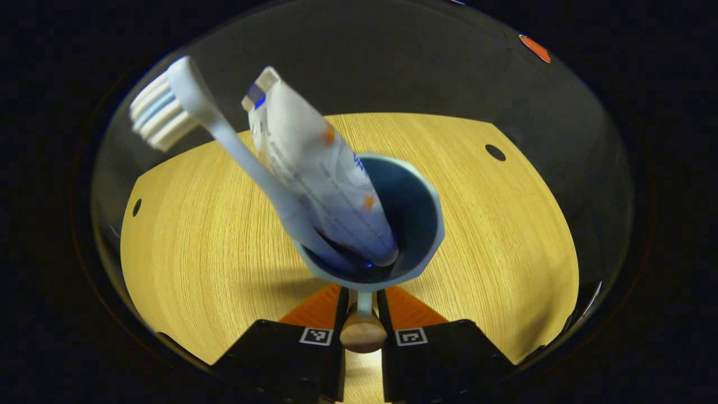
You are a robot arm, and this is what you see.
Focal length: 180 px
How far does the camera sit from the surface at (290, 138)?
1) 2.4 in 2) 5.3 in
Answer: 1
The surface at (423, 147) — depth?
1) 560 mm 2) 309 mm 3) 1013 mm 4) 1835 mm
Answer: 2
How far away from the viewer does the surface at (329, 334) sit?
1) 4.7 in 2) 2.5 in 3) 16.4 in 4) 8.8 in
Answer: 2
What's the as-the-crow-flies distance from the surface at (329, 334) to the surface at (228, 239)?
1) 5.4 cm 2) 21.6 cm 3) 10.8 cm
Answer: 2
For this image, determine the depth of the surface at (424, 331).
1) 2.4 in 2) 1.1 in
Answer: 1
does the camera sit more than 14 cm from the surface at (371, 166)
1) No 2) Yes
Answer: 1
